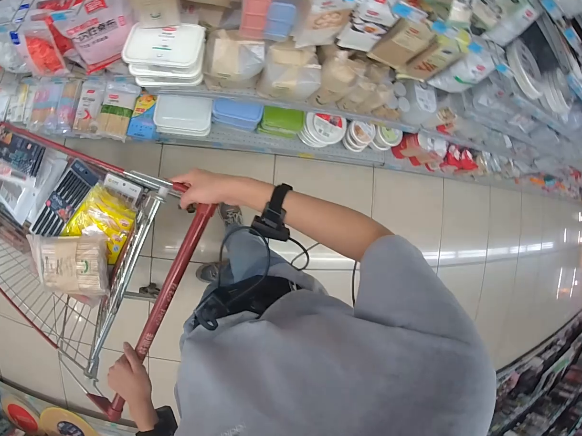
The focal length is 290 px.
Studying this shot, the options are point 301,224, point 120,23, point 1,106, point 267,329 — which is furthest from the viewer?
point 1,106

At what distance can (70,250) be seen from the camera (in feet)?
2.07

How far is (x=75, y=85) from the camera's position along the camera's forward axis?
3.363 feet

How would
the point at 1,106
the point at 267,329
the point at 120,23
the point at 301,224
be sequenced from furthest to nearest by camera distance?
the point at 1,106 > the point at 120,23 > the point at 301,224 > the point at 267,329

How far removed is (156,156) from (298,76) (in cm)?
92.6

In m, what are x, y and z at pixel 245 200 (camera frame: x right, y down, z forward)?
(-0.073, -0.029, 0.468)

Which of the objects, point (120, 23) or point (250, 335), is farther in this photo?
point (120, 23)

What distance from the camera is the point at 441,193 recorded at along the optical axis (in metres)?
1.78

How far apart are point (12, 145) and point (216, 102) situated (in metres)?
0.83

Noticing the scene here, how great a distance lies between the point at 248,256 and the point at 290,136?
0.74 m

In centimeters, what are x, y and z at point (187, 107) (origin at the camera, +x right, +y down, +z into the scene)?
(-42.8, -46.3, 111.4)

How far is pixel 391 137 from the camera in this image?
4.574 feet

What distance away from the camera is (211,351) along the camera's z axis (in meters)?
0.39

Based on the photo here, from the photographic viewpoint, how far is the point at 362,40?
72.1 centimetres

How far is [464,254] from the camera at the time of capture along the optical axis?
1.95 meters

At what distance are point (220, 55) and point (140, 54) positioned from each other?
25.3 centimetres

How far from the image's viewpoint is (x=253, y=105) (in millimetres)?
1120

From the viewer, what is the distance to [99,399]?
18.09 inches

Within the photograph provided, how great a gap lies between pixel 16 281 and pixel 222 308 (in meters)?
0.68

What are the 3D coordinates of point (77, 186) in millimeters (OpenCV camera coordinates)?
(-625, -81, 694)

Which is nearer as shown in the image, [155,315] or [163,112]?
[155,315]

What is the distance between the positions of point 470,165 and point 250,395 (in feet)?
5.63

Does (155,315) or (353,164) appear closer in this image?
(155,315)
